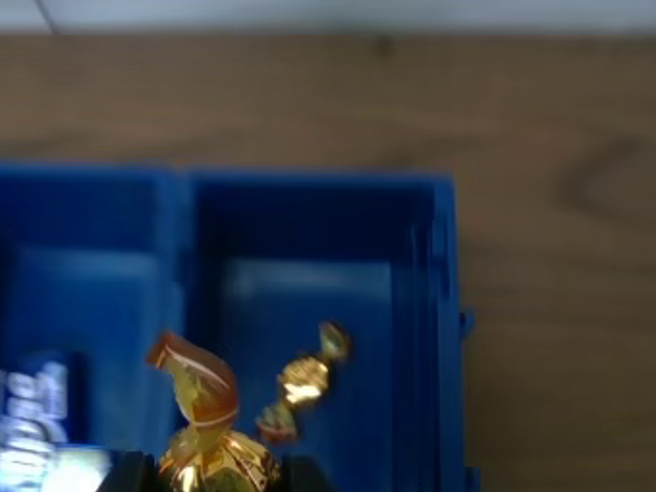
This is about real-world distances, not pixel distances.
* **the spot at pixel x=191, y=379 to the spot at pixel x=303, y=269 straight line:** 221 mm
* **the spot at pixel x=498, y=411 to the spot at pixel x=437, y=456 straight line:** 96 mm
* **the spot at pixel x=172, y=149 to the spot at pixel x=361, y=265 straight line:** 116 mm
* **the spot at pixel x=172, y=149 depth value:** 328 mm
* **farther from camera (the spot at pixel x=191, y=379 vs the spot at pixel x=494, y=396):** the spot at pixel x=494, y=396
